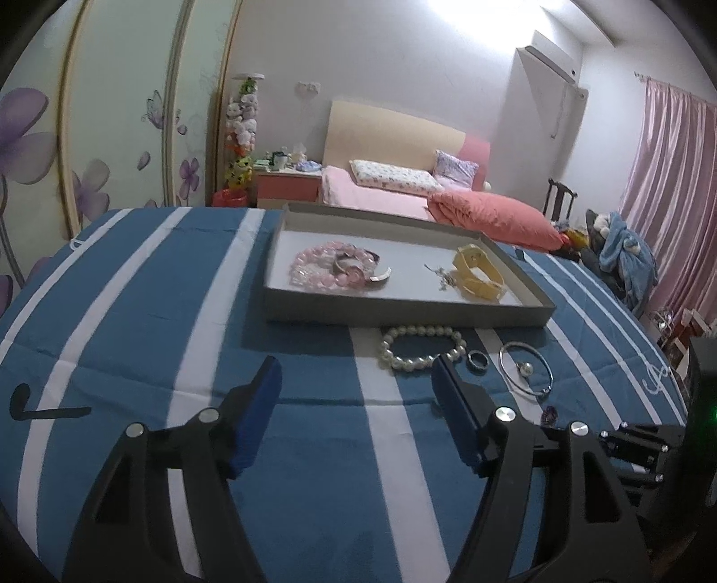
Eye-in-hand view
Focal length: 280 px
Say the depth of the point at (287,449).
Answer: Approximately 0.14m.
Give the depth of the point at (245,509) relative to the camera.
Answer: Approximately 0.10m.
In terms of depth, which comes first from the camera: the point at (365,138) or the point at (537,206)?
Answer: The point at (365,138).
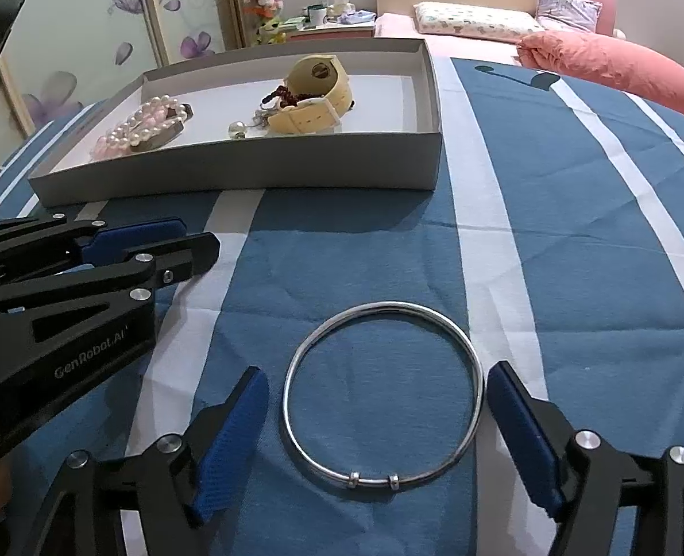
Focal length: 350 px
Say the depth of the point at (473,303).
Answer: Approximately 0.14m.
Give the depth of the point at (269,59) relative to the camera.
Answer: Approximately 0.31m.
In terms of depth, which comes first from the camera: the point at (450,425) or the point at (655,252)?
Answer: The point at (450,425).
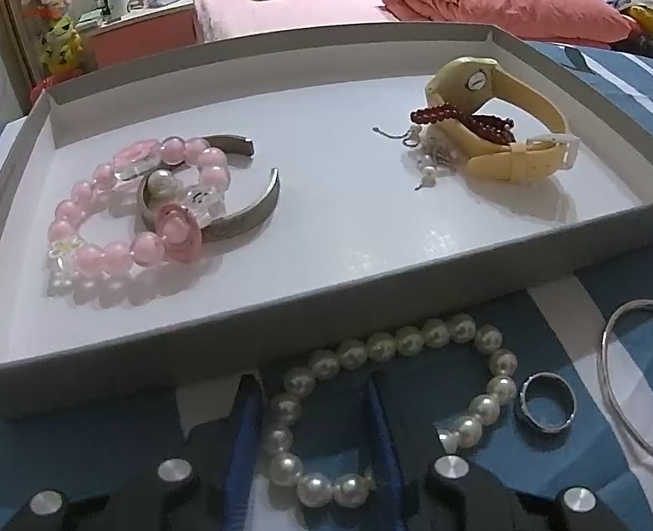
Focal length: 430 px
Say the depth of the point at (418,209).
Answer: Approximately 0.18m.
Give the depth of the point at (104,327) relative to the camera.
Answer: Approximately 0.14m.
In terms of depth, which comes first from the camera: the point at (557,263) or the point at (455,98)?
Answer: The point at (557,263).
